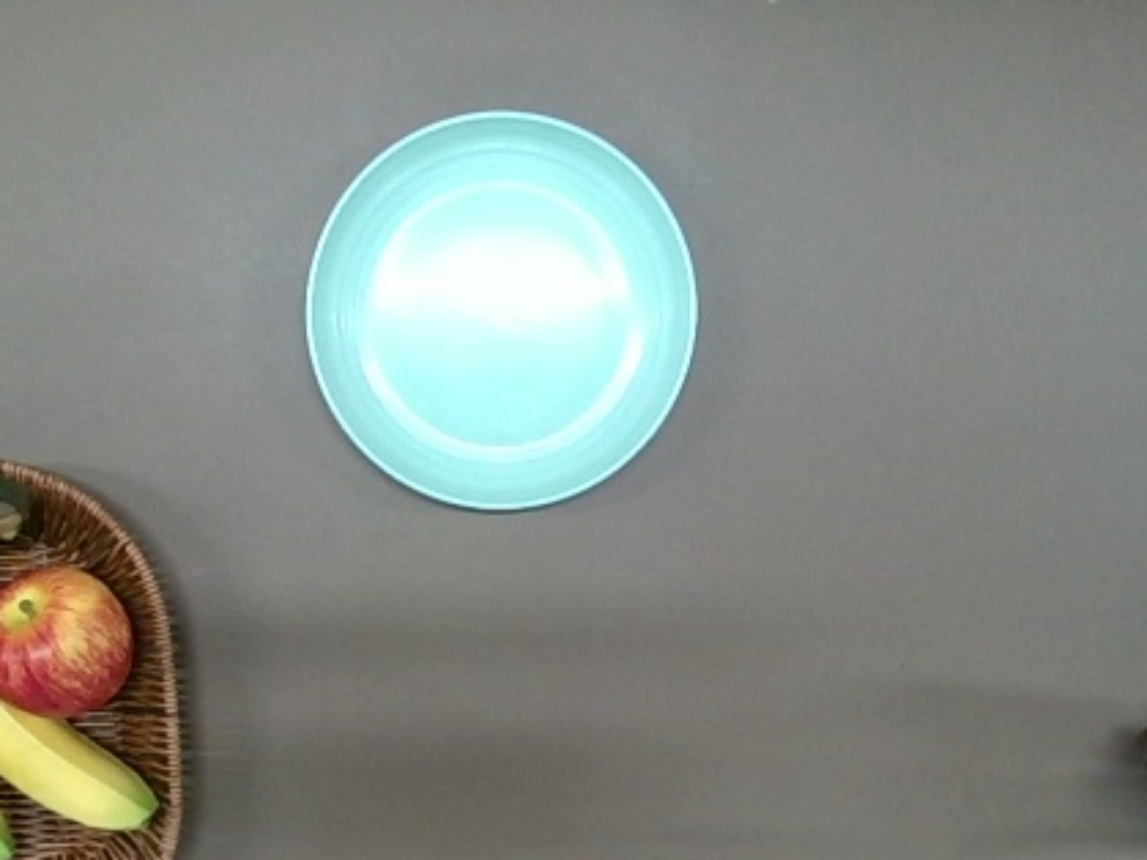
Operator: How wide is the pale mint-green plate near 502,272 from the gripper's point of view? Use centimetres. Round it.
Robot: 20 cm
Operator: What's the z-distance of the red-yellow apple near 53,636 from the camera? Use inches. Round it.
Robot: 20 in
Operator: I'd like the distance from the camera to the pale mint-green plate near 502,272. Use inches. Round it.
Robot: 22 in
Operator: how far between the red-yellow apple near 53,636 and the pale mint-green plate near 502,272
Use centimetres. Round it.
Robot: 29 cm
